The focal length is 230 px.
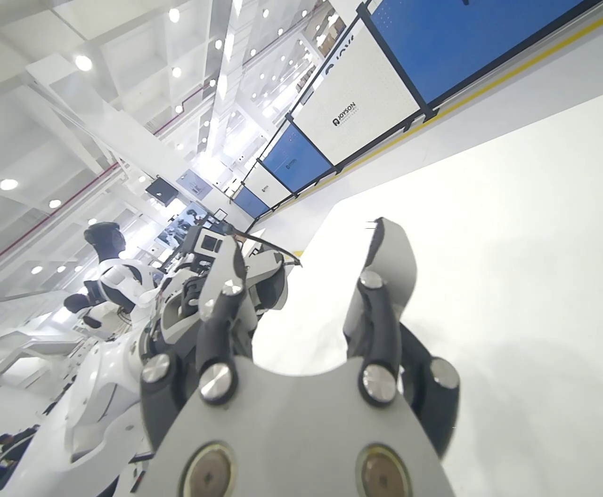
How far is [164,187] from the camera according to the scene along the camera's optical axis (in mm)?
4865

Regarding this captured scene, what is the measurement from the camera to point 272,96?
5.43 meters

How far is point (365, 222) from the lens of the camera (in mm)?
489

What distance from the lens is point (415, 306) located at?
0.27 meters

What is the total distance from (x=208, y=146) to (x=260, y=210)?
7.905 feet

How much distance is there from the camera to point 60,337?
4979 millimetres

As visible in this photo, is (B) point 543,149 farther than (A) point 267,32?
No

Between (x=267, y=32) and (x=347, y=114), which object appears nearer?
(x=347, y=114)

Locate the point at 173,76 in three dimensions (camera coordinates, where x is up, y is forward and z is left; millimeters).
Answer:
(3742, 4926, 3086)

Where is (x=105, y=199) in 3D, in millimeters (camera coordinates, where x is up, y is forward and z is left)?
(946, 5300, 5045)

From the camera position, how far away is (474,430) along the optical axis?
164mm

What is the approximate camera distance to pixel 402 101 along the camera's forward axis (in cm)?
217.2

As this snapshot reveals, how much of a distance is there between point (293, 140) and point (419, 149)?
1901mm

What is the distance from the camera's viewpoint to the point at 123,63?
4244 millimetres

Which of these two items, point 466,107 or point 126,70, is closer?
point 466,107

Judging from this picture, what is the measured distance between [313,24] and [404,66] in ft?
16.31

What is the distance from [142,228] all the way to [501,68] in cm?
672.5
